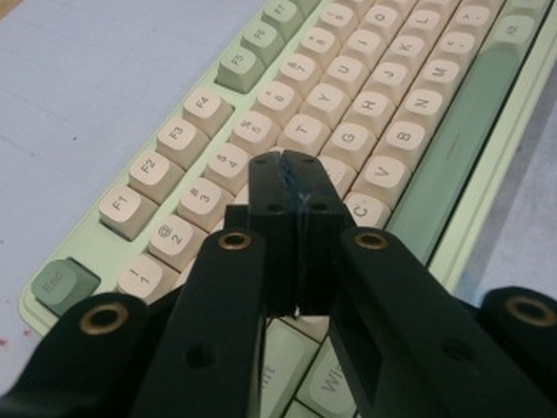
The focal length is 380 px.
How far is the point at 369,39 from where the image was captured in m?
0.18

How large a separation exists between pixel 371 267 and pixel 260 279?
0.066 feet

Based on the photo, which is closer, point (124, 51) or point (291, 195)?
point (291, 195)

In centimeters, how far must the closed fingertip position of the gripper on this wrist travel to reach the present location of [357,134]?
6.2

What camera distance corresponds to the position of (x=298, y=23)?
19.1cm

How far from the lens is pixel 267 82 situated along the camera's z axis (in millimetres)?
178

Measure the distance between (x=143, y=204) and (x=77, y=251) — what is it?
0.03 metres

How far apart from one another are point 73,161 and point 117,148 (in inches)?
1.09

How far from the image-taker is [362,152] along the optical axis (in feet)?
0.50

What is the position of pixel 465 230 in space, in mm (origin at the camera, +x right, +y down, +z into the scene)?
(67, 8, 139)

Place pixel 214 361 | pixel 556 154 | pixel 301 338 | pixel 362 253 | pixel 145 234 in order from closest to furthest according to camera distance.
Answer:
pixel 214 361, pixel 362 253, pixel 301 338, pixel 145 234, pixel 556 154

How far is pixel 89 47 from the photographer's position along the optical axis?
0.27 m

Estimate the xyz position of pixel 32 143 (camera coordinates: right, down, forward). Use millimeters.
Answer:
(-155, -41, 229)

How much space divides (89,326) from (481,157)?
150mm

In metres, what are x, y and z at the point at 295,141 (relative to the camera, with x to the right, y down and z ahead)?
(0.007, -0.028, 0.157)

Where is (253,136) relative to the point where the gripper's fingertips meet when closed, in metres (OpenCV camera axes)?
(-0.010, -0.026, 0.050)

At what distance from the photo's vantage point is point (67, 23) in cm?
28.8

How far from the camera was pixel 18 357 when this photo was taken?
16.3 centimetres

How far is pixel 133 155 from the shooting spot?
0.21 metres

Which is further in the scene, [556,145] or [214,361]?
[556,145]

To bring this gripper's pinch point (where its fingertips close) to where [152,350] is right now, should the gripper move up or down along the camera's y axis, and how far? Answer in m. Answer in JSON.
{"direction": "down", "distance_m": 0.028}

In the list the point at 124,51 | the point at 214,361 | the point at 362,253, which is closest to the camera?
the point at 214,361

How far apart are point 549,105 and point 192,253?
17.7 centimetres

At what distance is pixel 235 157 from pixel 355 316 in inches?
3.78

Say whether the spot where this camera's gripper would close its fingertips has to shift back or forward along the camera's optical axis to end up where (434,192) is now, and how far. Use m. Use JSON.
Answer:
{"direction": "forward", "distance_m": 0.032}

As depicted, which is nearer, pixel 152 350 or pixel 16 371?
pixel 152 350

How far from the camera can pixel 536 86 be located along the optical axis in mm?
165
